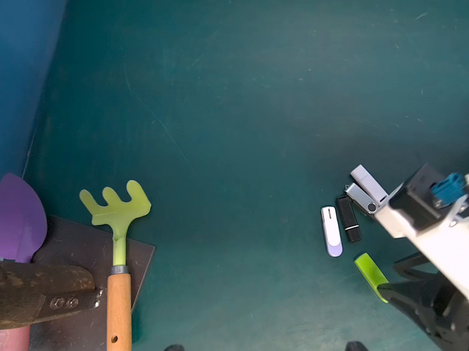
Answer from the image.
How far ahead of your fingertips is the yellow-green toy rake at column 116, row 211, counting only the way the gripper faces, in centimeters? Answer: 20.2 centimeters
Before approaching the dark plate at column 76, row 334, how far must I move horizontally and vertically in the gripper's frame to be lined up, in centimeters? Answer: 21.5 centimeters left; 16.8 centimeters down
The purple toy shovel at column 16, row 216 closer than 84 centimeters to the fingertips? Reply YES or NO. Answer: YES
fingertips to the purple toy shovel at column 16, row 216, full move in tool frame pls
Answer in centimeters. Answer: 30.2 centimeters left; 6.7 centimeters down; 19.6 centimeters forward
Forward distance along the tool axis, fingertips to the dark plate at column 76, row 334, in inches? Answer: 4.8 inches
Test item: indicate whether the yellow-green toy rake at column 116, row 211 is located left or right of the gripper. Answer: left
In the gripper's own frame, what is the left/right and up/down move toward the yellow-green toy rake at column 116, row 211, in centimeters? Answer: 18.5 centimeters left; 6.5 centimeters down
